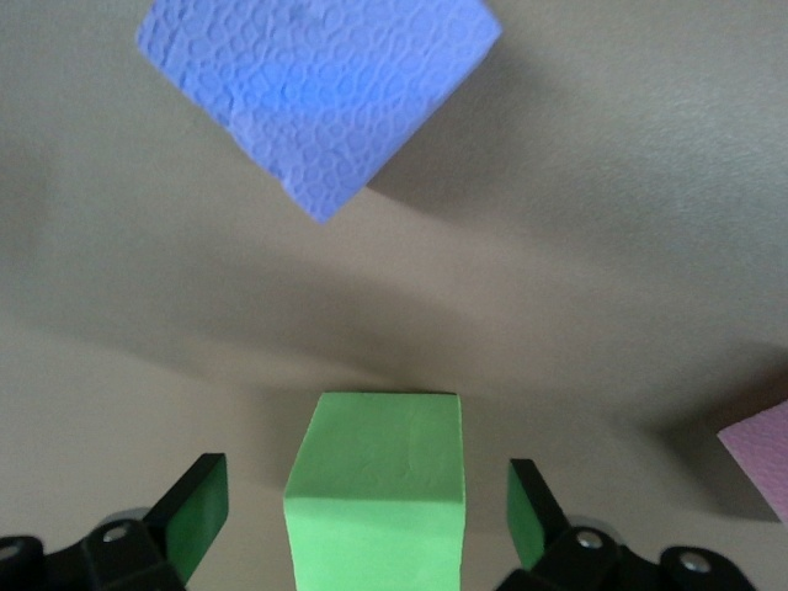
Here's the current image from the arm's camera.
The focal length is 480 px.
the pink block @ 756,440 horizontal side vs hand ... right
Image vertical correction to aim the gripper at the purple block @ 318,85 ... up
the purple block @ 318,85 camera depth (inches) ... 4.1
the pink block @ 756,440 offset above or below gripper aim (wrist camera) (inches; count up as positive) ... 0.2
